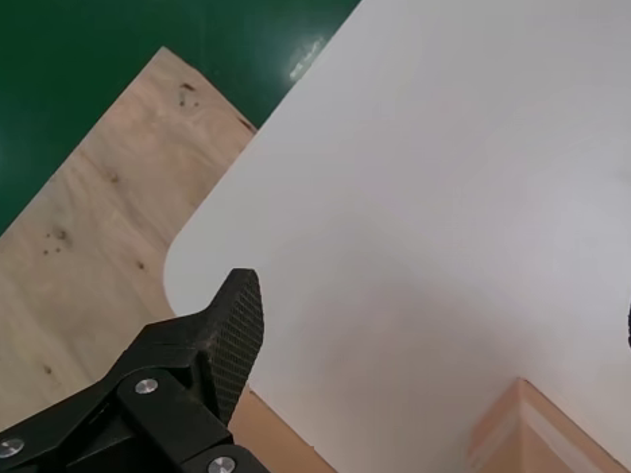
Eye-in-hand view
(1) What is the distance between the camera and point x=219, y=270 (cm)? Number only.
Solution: 44.6
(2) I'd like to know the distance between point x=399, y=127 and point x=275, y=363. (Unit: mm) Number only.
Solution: 192
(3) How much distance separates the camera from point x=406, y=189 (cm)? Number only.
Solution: 41.4
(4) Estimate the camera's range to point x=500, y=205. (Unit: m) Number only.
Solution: 0.396
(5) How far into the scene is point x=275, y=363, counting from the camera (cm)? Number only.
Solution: 43.4
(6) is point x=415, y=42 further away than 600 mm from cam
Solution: No.
